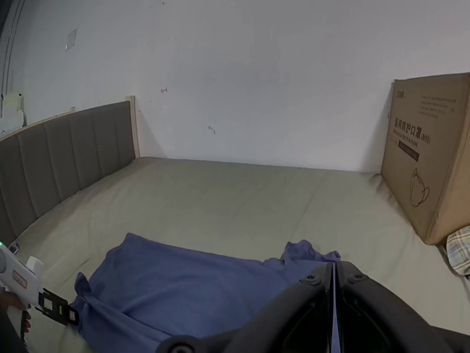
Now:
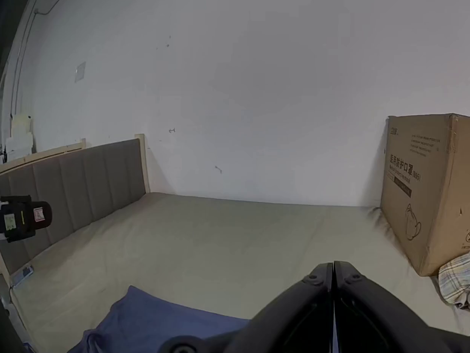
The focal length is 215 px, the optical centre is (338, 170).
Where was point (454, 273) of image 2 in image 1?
[463, 243]
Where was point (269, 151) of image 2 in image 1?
[266, 111]
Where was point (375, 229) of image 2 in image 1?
[377, 195]
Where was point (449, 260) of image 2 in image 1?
[458, 229]
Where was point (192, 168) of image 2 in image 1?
[184, 130]
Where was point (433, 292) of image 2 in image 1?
[441, 262]
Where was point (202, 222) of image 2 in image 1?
[193, 184]
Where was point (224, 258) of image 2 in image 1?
[216, 221]
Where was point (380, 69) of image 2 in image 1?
[388, 31]
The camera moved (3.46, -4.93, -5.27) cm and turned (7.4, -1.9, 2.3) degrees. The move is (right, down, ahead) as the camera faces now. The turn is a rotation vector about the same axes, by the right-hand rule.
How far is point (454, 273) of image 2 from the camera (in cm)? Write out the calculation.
Match in image 1: (463, 243)
Lens distortion: too large to triangulate
Depth ≈ 52.3 cm
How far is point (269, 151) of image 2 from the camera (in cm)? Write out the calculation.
Match in image 1: (266, 111)
Lens distortion: small
With the camera's turn undone = (266, 111) rotated by (-7.4, 1.9, -2.3) degrees = (274, 143)
Disparity in y = 143 - 151 = -8 px, too small to triangulate
Depth ≈ 109.8 cm
